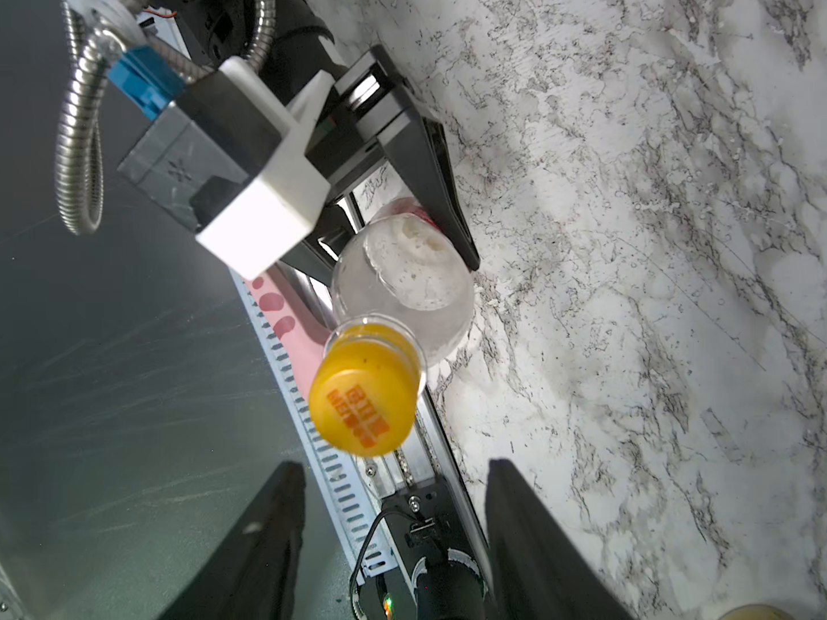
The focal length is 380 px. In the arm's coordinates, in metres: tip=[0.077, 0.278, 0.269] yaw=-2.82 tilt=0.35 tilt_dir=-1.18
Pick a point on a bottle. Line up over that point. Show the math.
Bottle: pixel (401, 282)
Going straight down, the gripper lands at: (410, 295)
Error right in the image: about -0.003 m
Error up in the image: about 0.039 m
Image right, in the arm's axes = (cos(yaw), sin(yaw)) = (cos(-2.82), sin(-2.82)) = (-0.949, -0.316)
Image up, in the arm's axes = (-sin(yaw), cos(yaw)) = (0.316, -0.949)
Move = error right * image right + error up * image up = -0.003 * (-0.949, -0.316) + 0.039 * (0.316, -0.949) = (0.015, -0.036) m
Target = tip + move = (0.077, 0.278) + (0.015, -0.036) = (0.092, 0.242) m
Length of the move = sqrt(0.015^2 + (-0.036)^2) = 0.039 m
Already lined up (within 0.02 m)? 0.039 >= 0.02, so no
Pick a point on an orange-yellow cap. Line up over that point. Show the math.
Orange-yellow cap: pixel (363, 396)
Going straight down, the gripper lands at: (410, 295)
Error right in the image: about -0.010 m
Error up in the image: about 0.021 m, ignoring height (the point only appears below the landing spot because of the viewpoint)
Image right, in the arm's axes = (cos(yaw), sin(yaw)) = (cos(-2.82), sin(-2.82)) = (-0.949, -0.316)
Image up, in the arm's axes = (-sin(yaw), cos(yaw)) = (0.316, -0.949)
Move = error right * image right + error up * image up = -0.010 * (-0.949, -0.316) + 0.021 * (0.316, -0.949) = (0.016, -0.017) m
Target = tip + move = (0.077, 0.278) + (0.016, -0.017) = (0.093, 0.261) m
Length of the move = sqrt(0.016^2 + (-0.017)^2) = 0.023 m
Already lined up (within 0.02 m)? 0.023 >= 0.02, so no
